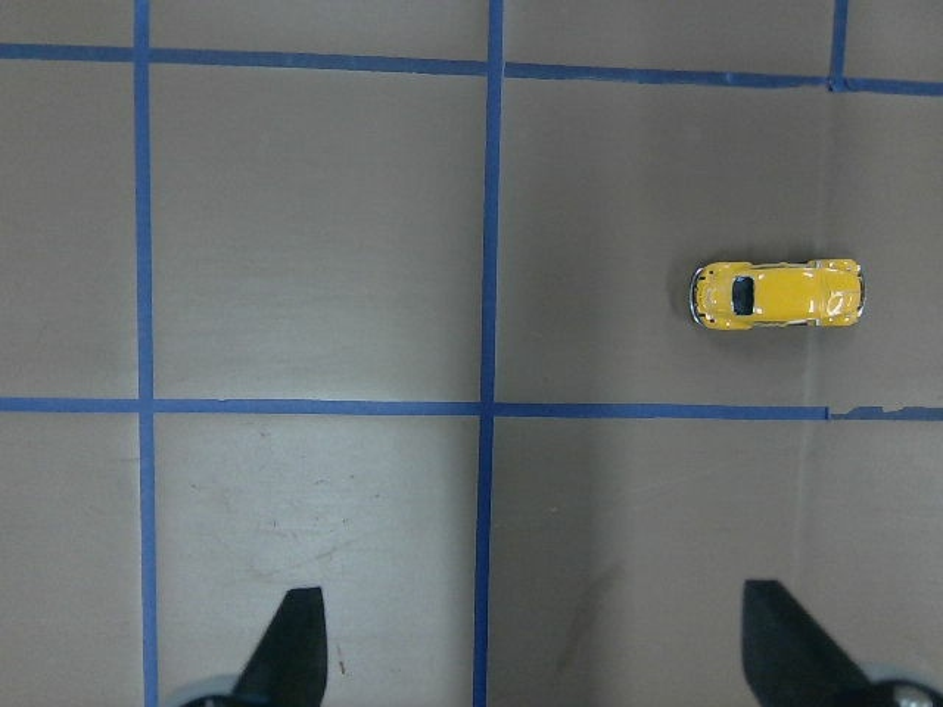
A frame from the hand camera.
Q1. how long is the thing, the yellow beetle car
Answer in m.
A1. 0.119 metres

Q2. Let's figure out how wide the yellow beetle car is. Answer in m.
A2. 0.043 metres

Q3. What depth would a depth sensor at the camera report for the yellow beetle car in m?
A3. 0.461 metres

